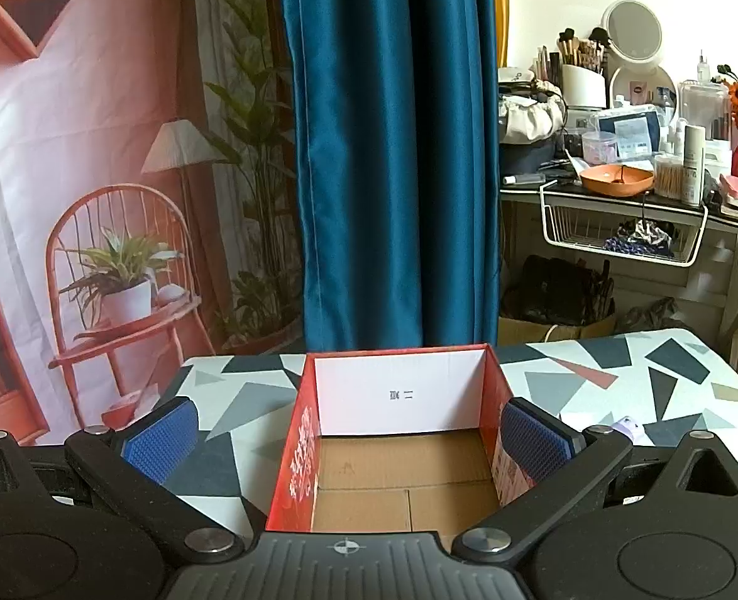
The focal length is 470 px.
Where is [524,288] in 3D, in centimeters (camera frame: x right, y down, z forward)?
(43.8, -3.0, 127.7)

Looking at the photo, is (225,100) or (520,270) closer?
(225,100)

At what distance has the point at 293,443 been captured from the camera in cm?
43.7

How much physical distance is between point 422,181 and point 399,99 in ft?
0.518

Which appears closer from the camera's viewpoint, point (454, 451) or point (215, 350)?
point (454, 451)

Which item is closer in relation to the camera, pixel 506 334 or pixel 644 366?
pixel 644 366

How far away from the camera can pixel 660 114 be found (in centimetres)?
95.0

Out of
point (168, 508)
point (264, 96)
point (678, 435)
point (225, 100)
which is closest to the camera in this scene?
point (168, 508)

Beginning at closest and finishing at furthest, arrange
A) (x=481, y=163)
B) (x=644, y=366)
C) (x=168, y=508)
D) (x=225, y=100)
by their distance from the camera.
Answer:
(x=168, y=508) < (x=644, y=366) < (x=481, y=163) < (x=225, y=100)

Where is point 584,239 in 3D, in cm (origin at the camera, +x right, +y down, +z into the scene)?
(45.2, -12.3, 90.5)

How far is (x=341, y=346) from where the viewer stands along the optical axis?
868 mm

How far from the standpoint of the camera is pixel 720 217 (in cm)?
68.8

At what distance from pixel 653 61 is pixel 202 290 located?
55.50 inches

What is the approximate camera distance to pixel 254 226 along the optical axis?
1366 millimetres

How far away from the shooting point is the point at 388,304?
80.8 cm

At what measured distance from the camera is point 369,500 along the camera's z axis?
50.4cm

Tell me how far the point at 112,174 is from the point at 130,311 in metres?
0.337

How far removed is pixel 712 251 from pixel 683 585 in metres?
1.512

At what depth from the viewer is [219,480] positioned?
0.535 meters

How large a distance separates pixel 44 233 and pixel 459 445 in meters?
0.915

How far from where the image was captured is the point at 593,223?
0.931m

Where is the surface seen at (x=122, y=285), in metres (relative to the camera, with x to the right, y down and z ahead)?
(-0.594, -0.032, 1.027)

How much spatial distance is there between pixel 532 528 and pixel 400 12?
0.720 metres
